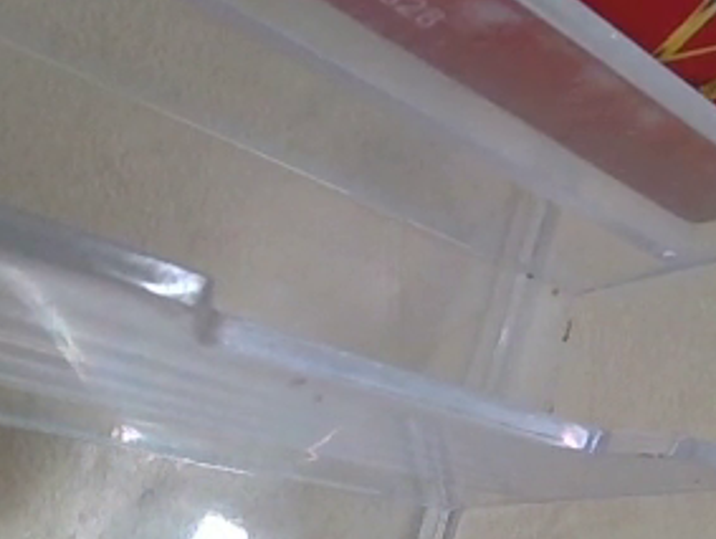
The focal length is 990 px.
I'm trying to figure out if the spot at pixel (266, 173) or the spot at pixel (552, 327) is closer to the camera. Which?
The spot at pixel (266, 173).
i need the depth for the spot at pixel (431, 423)
Report lengths in centimeters.
14.5 centimeters.
How far away from the viewer does the spot at pixel (327, 390) sit? Report lengths in centimeters.
13.3 centimeters.
Could you estimate how far the spot at pixel (363, 229) is from the camera? Report lengths in centimeters.
13.5 centimeters.
How far does the spot at pixel (309, 74) lie from the point of view of this shot? Report lengths in centimeters.
12.7 centimeters.
camera to the spot at pixel (292, 449) distance pls
Report lengths in centimeters.
13.2 centimeters.
Please compute the straight-line distance between the spot at pixel (327, 390) and the spot at pixel (431, 423). Report lengths in centimeters.
2.0 centimeters.
